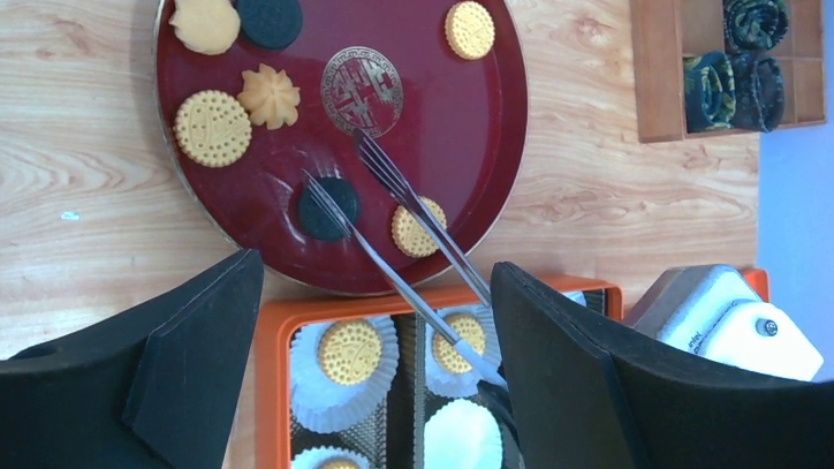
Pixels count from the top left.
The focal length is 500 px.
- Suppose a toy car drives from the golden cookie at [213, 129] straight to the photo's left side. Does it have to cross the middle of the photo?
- No.
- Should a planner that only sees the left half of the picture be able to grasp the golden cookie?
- Yes.
